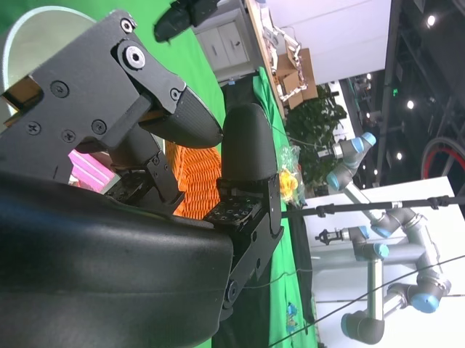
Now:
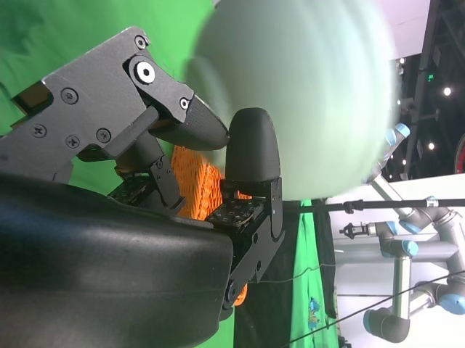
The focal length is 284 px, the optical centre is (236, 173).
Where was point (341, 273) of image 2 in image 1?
[318, 280]
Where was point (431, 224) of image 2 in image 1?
[400, 227]
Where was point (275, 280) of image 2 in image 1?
[252, 286]
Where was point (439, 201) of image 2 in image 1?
[402, 202]
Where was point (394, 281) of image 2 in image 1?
[368, 284]
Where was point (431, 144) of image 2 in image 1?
[399, 154]
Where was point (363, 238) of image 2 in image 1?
[338, 244]
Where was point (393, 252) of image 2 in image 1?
[366, 255]
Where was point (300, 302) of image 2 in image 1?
[278, 306]
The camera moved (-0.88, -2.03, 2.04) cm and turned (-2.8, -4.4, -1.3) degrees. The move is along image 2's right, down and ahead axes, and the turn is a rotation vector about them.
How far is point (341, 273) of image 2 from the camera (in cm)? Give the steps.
Match in image 1: (318, 280)
Lens distortion: small
With the camera's turn undone = (318, 280) rotated by (2.8, 4.4, 1.3) degrees = (338, 269)
Disparity in y = 269 - 273 = -4 px, too small to triangulate
Estimated depth ≈ 183.3 cm
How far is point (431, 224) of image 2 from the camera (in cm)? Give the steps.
Match in image 1: (400, 227)
Lens distortion: small
With the camera's turn undone = (400, 227) rotated by (2.8, 4.4, 1.3) degrees = (428, 219)
Disparity in y = 219 - 224 = -5 px, too small to triangulate
Estimated depth ≈ 157.5 cm
